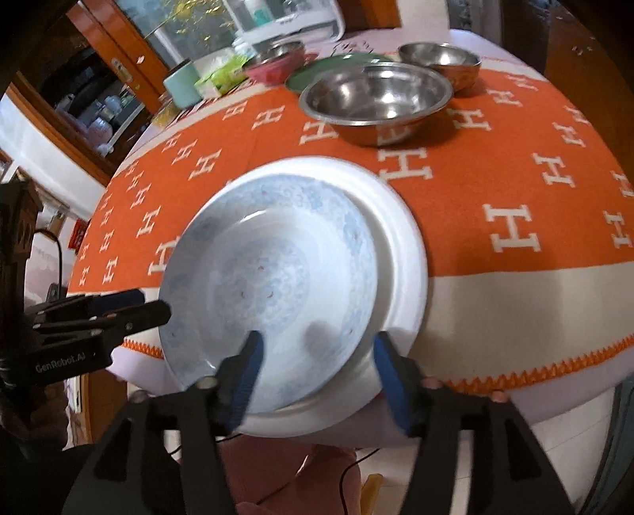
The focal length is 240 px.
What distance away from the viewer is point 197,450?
0.148 feet

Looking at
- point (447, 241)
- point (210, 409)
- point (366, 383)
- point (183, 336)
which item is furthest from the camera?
point (183, 336)

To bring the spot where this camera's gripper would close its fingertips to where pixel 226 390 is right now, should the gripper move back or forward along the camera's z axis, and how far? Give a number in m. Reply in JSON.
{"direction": "back", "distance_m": 0.058}

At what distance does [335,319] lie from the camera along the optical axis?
149 mm

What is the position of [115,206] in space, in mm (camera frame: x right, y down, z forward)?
(-450, -145, 383)

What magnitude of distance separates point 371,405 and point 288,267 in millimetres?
110

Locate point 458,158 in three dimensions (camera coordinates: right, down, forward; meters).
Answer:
(0.127, -0.102, 0.174)

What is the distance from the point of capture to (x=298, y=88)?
0.962ft

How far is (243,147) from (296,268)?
0.678 ft

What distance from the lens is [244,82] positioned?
0.415 m

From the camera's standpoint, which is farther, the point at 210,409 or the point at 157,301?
the point at 157,301

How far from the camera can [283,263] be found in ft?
0.581

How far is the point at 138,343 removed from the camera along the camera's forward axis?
0.676 feet

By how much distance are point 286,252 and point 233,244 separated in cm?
5.4

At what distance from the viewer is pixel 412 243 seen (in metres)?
0.141

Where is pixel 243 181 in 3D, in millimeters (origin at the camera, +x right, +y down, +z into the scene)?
(-70, -85, 210)

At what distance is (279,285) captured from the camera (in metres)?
0.171

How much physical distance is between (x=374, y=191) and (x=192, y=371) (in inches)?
7.56

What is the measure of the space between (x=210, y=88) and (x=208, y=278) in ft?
1.631

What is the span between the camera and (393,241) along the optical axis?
0.147 meters

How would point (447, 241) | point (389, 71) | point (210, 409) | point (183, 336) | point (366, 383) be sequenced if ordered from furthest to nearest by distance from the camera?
point (389, 71) > point (183, 336) > point (447, 241) > point (366, 383) > point (210, 409)

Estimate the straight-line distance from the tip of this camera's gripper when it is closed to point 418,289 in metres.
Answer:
0.062

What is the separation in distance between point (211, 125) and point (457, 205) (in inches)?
16.21

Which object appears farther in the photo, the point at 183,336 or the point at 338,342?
the point at 183,336

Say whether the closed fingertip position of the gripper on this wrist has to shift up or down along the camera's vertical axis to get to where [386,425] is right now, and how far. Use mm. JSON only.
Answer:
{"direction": "down", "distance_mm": 58}

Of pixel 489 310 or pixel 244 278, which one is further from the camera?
pixel 244 278

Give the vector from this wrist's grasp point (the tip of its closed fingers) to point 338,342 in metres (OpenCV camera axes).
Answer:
(0.011, 0.005, 0.008)
